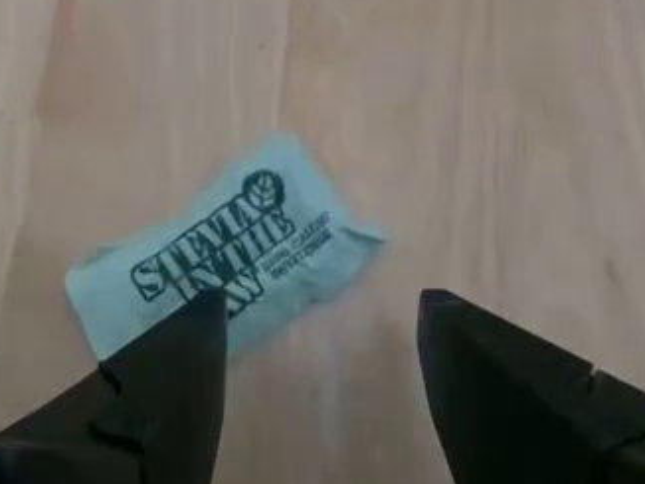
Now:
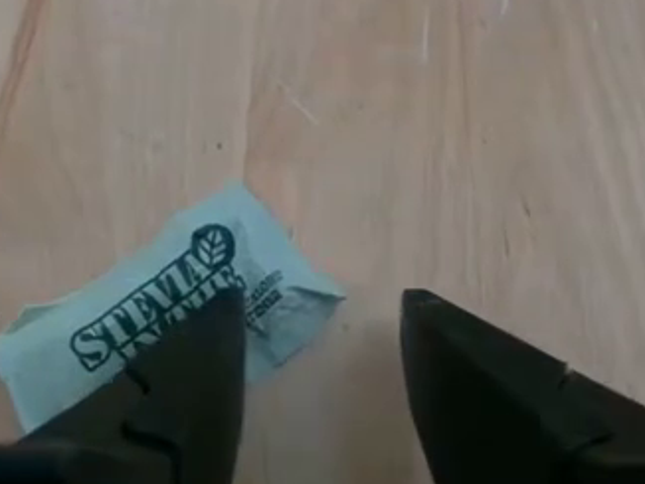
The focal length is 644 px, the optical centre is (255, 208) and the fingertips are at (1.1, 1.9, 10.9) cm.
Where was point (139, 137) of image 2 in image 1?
[189, 41]
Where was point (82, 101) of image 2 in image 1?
[135, 5]
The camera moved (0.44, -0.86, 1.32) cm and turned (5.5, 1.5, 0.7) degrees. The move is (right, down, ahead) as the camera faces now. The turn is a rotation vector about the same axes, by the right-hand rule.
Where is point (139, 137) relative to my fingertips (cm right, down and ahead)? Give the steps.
Same point in image 1: (189, 41)
Lens distortion: small
Without the rotation = (189, 41) rotated by (-5.5, -1.5, -0.7) degrees = (172, 106)
Parallax in x = 172 − 139 = 33 px
Pixels from centre = 172 − 255 = -83 px
Depth = (focal length × move right − pixels from centre × move ahead) / parallax = (644 × 0.44 − (-83) × 1.32) / 33 = (283.36 − (-109.56)) / 33 = 392.92 / 33 = 11.9 cm
Right of the camera = (x − centre x) × depth / focal length = (139 − 255) × 11.9 / 644 = -2.1 cm
Down from the camera = (y − centre y) × depth / focal length = (137 − 208) × 11.9 / 644 = -1.3 cm
From the fingertips = (right, down, depth) − fingertips = (-2.1, -1.3, 11.9) − (1.1, 1.9, 10.9) = (-3.2, -3.2, 1.0) cm
Between the fingers? no
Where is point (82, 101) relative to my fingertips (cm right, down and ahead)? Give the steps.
Same point in image 1: (135, 5)
Lens distortion: small
Without the rotation = (135, 5) rotated by (-5.5, -1.5, -0.7) degrees = (119, 72)
Parallax in x = 119 − 82 = 37 px
Pixels from centre = 119 − 255 = -136 px
Depth = (focal length × move right − pixels from centre × move ahead) / parallax = (644 × 0.44 − (-136) × 1.32) / 37 = (283.36 − (-179.52)) / 37 = 462.88 / 37 = 12.5 cm
Right of the camera = (x − centre x) × depth / focal length = (82 − 255) × 12.5 / 644 = -3.4 cm
Down from the camera = (y − centre y) × depth / focal length = (101 − 208) × 12.5 / 644 = -2.1 cm
From the fingertips = (right, down, depth) − fingertips = (-3.4, -2.1, 12.5) − (1.1, 1.9, 10.9) = (-4.5, -4.0, 1.6) cm
Between the fingers? no
